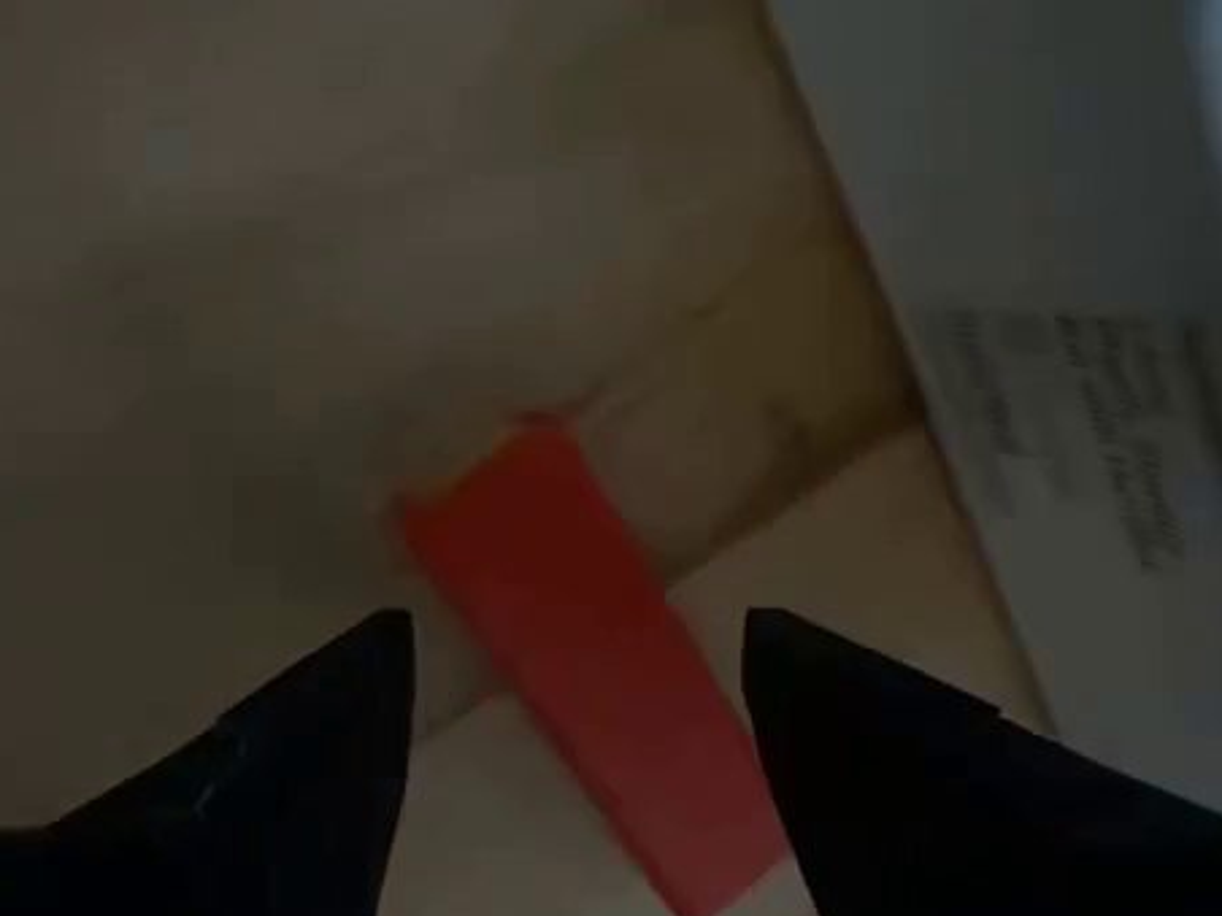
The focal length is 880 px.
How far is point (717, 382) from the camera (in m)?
0.131
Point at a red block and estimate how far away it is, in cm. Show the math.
Position in the image: (574, 660)
Edges: (537, 726), (683, 624)
Apparent size = √((683 - 537)² + (726 - 624)²) = 178 px
Actual size ≈ 2.6 cm
Depth = focal length × actual size / apparent size = 880 × 2.6 / 178 = 12.9 cm
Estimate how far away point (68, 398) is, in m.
0.106
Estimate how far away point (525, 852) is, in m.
0.135
